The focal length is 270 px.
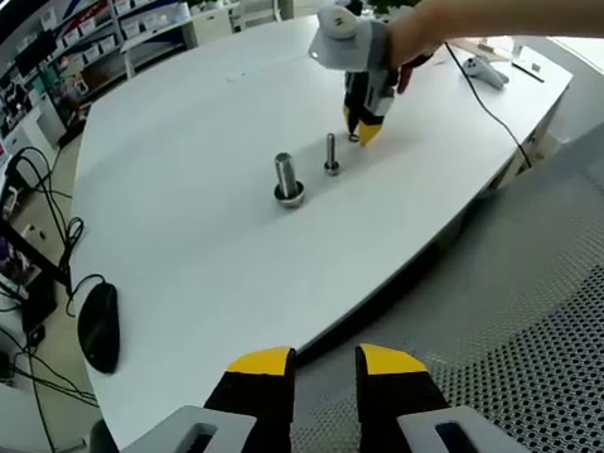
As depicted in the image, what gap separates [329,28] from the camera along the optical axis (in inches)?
8.18

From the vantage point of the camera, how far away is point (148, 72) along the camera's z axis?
0.819 metres

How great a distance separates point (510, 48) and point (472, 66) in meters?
0.711

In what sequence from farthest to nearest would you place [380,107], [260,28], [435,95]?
[260,28], [435,95], [380,107]

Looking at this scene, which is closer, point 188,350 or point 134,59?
point 188,350

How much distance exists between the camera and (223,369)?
0.220 meters

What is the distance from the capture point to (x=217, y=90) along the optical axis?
561mm

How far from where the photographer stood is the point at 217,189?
356 mm

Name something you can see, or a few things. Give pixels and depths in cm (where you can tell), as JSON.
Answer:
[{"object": "thick stud", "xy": [285, 176], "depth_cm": 28.8}, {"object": "grey mesh chair", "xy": [557, 340]}, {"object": "thin stud", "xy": [332, 153], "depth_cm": 32.6}, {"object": "black mouse", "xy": [97, 324], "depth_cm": 22.6}]

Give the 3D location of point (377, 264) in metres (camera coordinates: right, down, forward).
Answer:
(0.078, 0.039, 0.266)

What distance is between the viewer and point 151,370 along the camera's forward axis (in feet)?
0.725

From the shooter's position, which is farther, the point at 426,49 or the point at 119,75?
the point at 119,75

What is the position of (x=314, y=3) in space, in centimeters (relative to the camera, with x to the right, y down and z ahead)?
(10.3, -284.1, 251.4)

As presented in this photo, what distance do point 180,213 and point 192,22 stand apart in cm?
294.0

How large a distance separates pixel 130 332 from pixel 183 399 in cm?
10.5

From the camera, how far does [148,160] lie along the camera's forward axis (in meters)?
0.429

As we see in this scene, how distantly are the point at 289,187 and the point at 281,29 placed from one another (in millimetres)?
973

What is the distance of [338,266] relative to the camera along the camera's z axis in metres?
0.270
